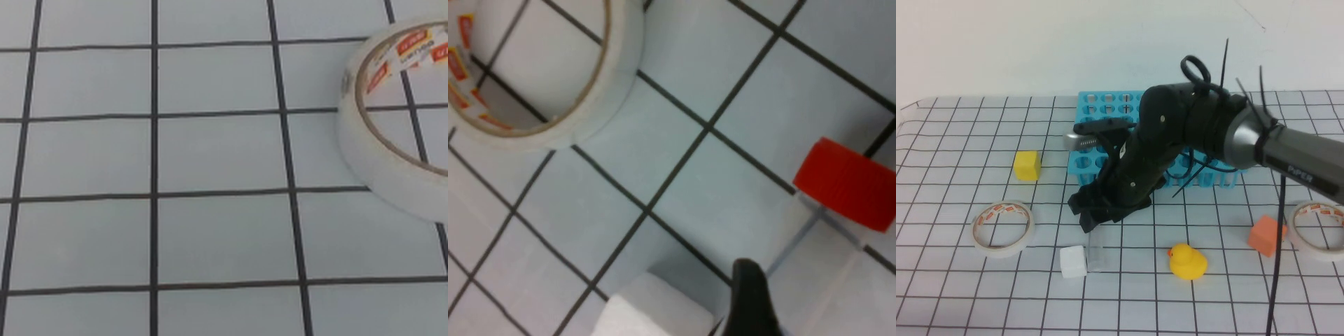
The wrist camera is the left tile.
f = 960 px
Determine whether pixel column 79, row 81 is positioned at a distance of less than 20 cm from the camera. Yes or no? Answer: No.
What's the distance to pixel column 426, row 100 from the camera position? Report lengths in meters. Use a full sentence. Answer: From the viewpoint of this photo, pixel column 426, row 100 is 0.386 m away.
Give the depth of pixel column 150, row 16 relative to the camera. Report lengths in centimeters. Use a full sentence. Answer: Looking through the camera, pixel column 150, row 16 is about 42.4 cm away.
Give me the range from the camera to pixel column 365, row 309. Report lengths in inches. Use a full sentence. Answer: Pixel column 365, row 309 appears at a camera distance of 12.4 in.
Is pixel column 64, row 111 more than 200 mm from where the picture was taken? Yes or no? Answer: Yes.
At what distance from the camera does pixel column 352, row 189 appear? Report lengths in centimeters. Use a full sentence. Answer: The distance from the camera to pixel column 352, row 189 is 35.2 cm.
